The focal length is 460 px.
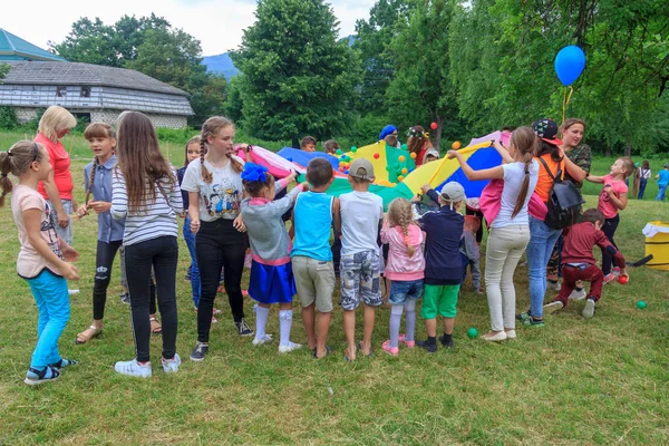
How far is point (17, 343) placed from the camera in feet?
13.4

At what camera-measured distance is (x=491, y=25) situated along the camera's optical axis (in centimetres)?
1883

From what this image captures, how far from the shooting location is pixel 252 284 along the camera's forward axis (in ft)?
13.4

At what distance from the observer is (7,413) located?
119 inches

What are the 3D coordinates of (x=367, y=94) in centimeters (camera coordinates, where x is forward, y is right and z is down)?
(4491, 324, -1270)

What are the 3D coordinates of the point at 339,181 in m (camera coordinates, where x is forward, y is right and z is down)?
(5.16, 0.06, -0.47)

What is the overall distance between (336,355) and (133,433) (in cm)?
172

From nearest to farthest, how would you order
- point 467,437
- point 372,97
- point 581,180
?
point 467,437
point 581,180
point 372,97

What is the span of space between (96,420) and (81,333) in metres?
1.42

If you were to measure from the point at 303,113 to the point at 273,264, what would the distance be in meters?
27.5

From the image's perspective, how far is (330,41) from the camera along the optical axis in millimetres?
30938

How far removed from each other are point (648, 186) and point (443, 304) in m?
24.5

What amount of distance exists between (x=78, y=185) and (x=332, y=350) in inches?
488

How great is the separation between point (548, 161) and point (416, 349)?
2258mm

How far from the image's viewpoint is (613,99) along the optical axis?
8.45 m

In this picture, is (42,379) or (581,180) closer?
(42,379)

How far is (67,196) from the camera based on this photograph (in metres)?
4.73

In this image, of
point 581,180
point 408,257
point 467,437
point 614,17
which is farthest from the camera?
point 614,17

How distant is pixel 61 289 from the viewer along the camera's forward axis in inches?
134

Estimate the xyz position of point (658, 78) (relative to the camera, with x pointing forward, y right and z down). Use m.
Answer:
(8.23, 5.86, -2.61)

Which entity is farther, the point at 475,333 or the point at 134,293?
the point at 475,333

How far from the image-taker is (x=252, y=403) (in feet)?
10.7

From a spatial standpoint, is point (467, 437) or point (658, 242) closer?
point (467, 437)
